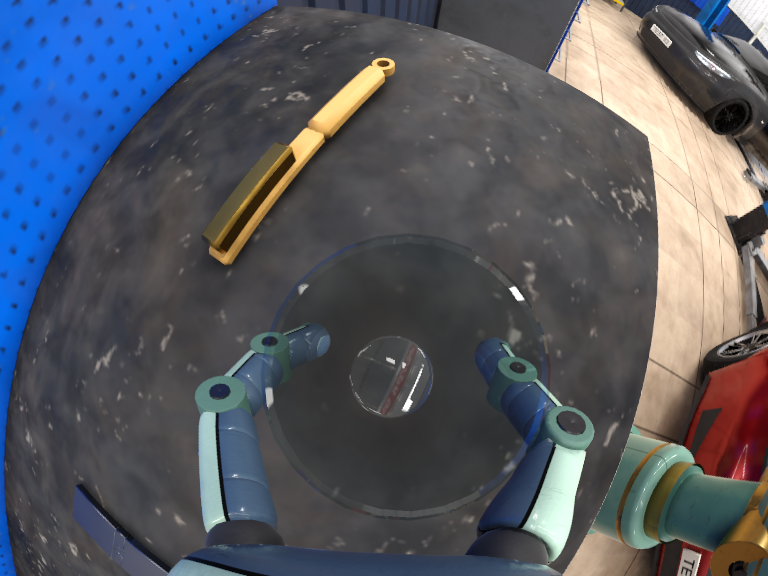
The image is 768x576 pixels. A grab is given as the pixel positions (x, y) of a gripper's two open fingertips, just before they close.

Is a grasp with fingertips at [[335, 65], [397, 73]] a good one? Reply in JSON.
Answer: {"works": false, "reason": "off_balance"}

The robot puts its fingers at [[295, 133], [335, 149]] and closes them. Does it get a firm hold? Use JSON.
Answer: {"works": true}

